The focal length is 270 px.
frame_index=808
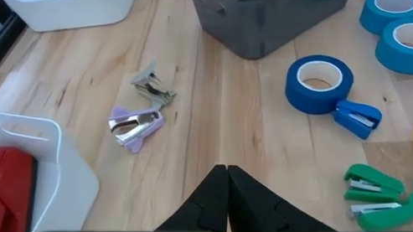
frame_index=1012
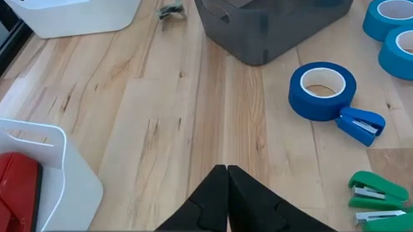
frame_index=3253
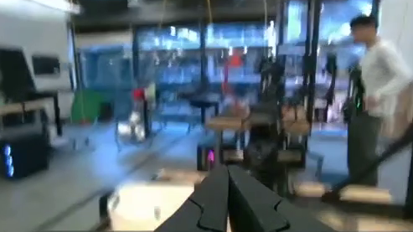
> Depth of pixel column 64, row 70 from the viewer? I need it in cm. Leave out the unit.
460.8
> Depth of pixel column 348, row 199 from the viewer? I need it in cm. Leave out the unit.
74.6
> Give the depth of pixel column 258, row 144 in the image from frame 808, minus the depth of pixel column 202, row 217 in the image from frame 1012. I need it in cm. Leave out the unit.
20.0
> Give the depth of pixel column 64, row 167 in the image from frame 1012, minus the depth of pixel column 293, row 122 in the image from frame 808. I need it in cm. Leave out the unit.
-6.5
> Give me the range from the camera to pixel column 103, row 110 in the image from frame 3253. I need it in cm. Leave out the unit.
519.4
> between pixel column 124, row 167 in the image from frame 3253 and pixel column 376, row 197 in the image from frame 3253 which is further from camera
pixel column 124, row 167 in the image from frame 3253
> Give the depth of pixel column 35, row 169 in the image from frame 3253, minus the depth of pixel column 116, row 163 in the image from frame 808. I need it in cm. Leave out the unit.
308.9
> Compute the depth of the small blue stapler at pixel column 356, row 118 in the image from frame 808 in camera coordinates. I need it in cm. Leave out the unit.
24.8
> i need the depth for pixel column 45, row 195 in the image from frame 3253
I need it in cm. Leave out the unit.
273.9
